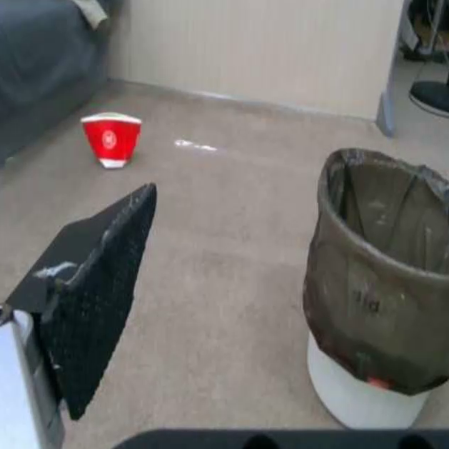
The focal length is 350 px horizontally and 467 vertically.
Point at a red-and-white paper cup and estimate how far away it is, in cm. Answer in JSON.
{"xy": [112, 133], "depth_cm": 94.2}
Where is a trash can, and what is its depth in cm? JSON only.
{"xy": [390, 306], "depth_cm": 40.4}
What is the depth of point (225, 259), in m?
0.775
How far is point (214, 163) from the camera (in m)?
1.077
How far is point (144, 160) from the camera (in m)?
1.014
